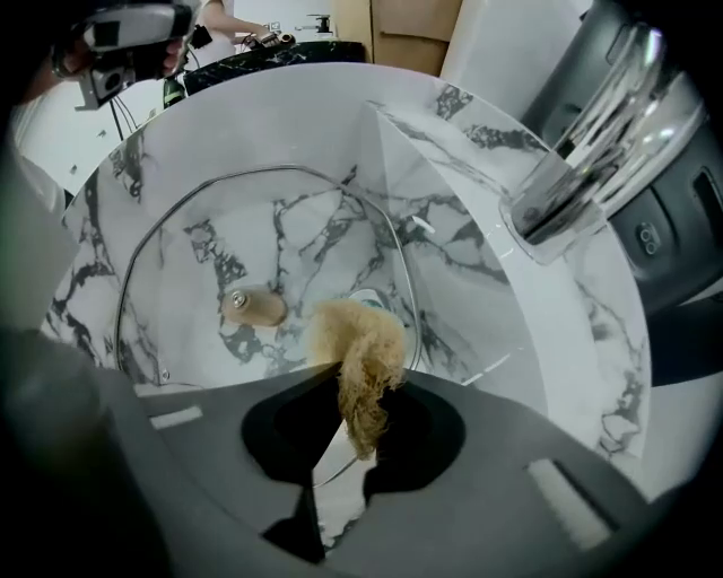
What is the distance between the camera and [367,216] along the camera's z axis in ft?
0.764

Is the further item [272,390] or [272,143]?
[272,143]

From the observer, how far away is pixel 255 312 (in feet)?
0.472

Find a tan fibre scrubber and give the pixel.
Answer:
(363, 338)

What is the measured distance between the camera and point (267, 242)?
0.200 m

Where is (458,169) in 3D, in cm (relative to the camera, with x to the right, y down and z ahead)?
(6.4, -7.5, 9.1)

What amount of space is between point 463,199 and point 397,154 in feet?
0.250

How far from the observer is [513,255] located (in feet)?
0.227

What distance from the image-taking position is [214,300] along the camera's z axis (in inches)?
6.47

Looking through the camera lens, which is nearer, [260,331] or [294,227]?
[260,331]

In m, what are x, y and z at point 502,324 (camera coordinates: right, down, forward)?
(0.071, 0.021, 0.070)

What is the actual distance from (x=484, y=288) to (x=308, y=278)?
0.168 metres

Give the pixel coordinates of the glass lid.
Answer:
[282,231]

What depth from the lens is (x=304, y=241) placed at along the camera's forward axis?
0.680 feet

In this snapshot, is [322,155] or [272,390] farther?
[322,155]

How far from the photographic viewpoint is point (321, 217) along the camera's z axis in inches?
8.81

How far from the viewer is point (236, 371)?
0.143 meters

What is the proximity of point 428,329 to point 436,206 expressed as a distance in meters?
0.104

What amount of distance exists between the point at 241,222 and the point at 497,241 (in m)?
0.282
